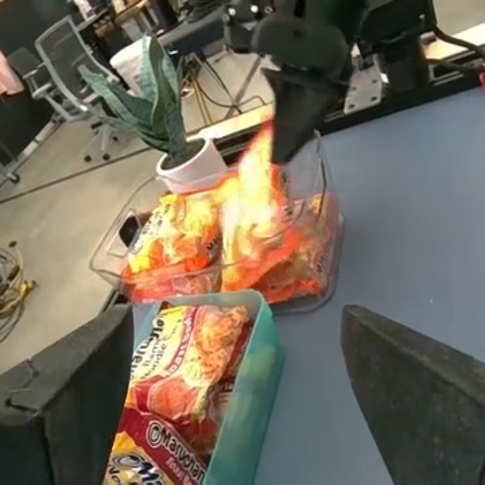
Is the small teal bin at <244, 426> located on the left relative to the gripper in this image?
no
Please estimate how far the small teal bin at <244, 426> lies ahead of the gripper tips along its pointing axis.
6.2 inches
wrist view, fingers at the small teal bin at <244, 426>, up or down?
down
